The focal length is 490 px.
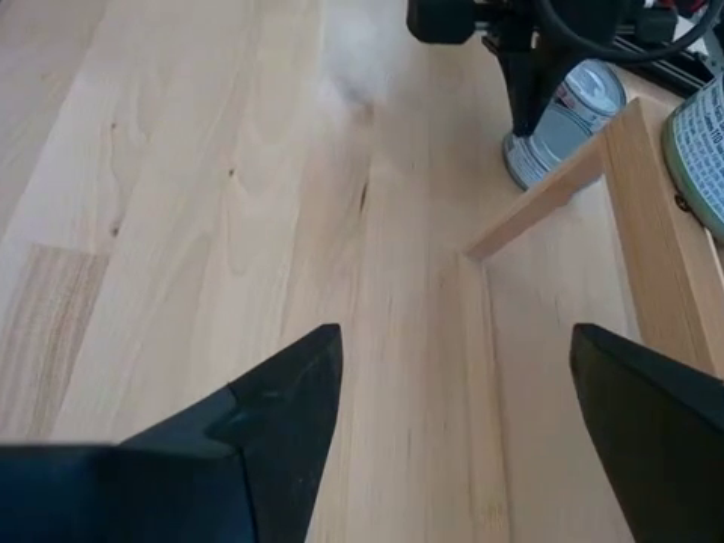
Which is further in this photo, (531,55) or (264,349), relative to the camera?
(531,55)

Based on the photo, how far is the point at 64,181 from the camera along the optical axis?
0.923 ft

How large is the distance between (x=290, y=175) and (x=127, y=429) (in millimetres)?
179

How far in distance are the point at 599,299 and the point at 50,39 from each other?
42.9cm

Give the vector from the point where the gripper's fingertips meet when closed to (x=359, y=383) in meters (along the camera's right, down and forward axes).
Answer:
(-0.021, 0.048, 0.185)

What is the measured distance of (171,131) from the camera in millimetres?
317

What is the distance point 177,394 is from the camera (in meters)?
0.257

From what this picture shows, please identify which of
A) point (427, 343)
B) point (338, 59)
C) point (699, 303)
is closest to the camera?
point (699, 303)

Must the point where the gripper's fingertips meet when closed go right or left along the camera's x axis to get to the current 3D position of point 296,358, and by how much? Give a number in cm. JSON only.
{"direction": "left", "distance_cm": 3.1}

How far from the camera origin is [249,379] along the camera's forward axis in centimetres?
8.0

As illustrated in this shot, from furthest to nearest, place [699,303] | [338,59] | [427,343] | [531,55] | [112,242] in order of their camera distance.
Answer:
[338,59]
[531,55]
[427,343]
[112,242]
[699,303]

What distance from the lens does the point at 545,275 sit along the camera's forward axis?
0.382 meters

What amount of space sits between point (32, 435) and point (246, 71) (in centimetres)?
25.9

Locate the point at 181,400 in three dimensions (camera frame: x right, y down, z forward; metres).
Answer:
(-0.091, 0.065, 0.257)

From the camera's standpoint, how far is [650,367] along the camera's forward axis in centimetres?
7.7

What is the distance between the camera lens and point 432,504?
279 millimetres

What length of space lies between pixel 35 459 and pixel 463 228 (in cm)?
35.2

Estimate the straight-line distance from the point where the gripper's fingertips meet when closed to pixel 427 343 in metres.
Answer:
0.216

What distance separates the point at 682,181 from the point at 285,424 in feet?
0.629

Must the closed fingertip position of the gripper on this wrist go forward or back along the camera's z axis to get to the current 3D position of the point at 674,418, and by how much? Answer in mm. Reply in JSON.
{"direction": "back", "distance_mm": 40}

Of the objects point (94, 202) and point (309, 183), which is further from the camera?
point (309, 183)

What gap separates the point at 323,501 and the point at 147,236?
0.174 metres

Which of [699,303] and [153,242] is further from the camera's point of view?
[153,242]

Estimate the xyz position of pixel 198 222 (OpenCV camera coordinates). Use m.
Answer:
(-0.096, -0.029, 0.299)

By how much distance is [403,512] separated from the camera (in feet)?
0.890

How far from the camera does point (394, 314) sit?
320mm

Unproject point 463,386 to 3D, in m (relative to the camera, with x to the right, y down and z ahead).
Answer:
(0.067, 0.075, 0.317)
